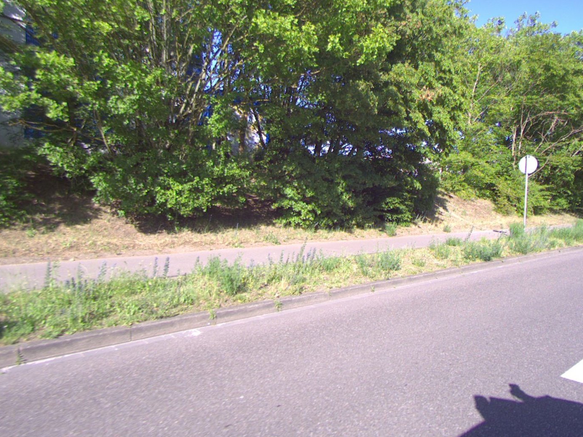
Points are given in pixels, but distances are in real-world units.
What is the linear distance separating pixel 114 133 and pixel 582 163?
30631 millimetres

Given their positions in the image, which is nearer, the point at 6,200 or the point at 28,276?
the point at 28,276

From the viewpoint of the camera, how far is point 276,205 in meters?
12.2

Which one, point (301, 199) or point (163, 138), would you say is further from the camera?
point (301, 199)

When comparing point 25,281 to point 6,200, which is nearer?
point 25,281

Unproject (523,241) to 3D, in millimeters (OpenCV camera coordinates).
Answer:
(6425, 603, 11597)

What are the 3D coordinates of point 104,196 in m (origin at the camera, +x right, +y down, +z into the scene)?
(-4.12, -0.48, 9.27)

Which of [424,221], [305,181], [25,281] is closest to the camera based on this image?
[25,281]

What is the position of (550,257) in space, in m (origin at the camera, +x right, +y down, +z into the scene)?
(7.18, 1.02, 11.62)

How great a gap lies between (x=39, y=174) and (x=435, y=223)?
1415 cm

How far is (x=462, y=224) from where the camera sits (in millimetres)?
18187

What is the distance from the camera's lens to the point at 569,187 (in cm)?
2962

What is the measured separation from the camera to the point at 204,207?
12549 millimetres

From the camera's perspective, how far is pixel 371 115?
10870mm

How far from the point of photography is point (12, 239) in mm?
8418

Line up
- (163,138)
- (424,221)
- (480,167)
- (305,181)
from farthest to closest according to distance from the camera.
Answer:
(480,167) → (424,221) → (305,181) → (163,138)

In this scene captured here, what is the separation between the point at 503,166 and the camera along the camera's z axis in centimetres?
2521

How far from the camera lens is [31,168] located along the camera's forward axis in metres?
11.2

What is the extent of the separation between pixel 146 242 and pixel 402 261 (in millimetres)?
5628

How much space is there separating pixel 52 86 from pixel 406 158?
12.3 m

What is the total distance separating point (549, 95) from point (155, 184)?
76.7 feet

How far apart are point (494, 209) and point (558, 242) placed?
11224 mm

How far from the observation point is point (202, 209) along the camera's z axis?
41.0 feet
